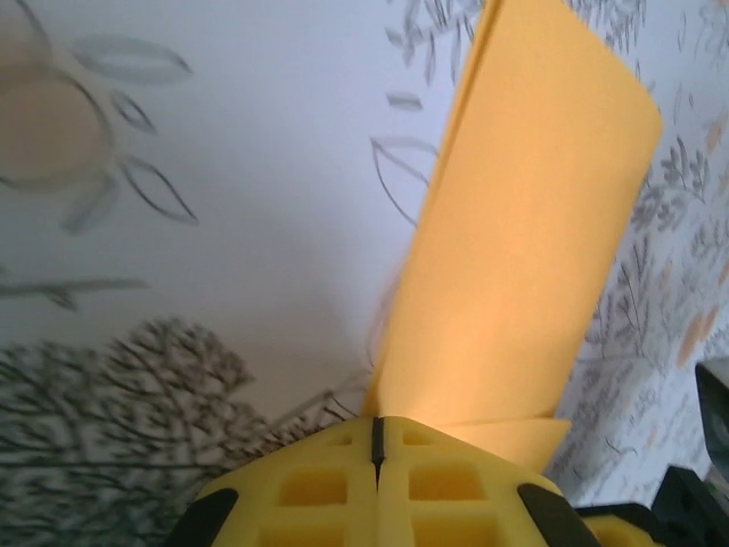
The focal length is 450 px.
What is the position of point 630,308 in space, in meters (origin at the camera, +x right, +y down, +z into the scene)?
(0.109, 0.014, 0.184)

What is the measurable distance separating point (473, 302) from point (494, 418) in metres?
0.043

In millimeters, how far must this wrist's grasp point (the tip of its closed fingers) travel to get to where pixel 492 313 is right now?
43

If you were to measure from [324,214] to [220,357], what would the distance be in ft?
0.089

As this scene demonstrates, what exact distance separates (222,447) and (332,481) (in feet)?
0.061

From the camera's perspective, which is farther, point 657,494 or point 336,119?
point 657,494

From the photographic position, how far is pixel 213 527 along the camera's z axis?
0.055 m

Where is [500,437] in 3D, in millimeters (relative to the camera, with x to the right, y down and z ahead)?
(40, 49, 133)

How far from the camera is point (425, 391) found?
0.333ft

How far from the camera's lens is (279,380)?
0.247 feet

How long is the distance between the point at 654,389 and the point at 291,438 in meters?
0.251

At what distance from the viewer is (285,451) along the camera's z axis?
0.247 ft

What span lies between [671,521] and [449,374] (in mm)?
121

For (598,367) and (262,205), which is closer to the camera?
(262,205)

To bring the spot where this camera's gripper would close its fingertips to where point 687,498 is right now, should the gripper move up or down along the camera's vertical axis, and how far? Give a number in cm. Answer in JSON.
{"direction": "down", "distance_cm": 5.0}

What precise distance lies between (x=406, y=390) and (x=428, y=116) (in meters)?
0.057

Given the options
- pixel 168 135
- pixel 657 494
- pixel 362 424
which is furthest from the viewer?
pixel 657 494

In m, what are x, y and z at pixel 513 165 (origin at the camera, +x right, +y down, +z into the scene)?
(0.033, -0.025, 0.101)

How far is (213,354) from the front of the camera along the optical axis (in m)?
0.066

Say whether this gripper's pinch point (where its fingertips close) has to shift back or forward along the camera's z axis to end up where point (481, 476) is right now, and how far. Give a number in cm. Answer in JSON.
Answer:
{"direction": "back", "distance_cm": 2.8}

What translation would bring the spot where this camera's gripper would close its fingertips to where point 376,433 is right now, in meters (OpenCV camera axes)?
(0.000, -0.006, -0.014)

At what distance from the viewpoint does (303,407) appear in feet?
0.265

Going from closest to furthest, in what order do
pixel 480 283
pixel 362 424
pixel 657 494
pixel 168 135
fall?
pixel 168 135 < pixel 362 424 < pixel 480 283 < pixel 657 494

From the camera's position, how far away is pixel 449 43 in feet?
0.259

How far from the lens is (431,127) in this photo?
8.2 cm

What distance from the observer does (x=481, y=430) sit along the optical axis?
124 millimetres

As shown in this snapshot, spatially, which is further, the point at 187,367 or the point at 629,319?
the point at 629,319
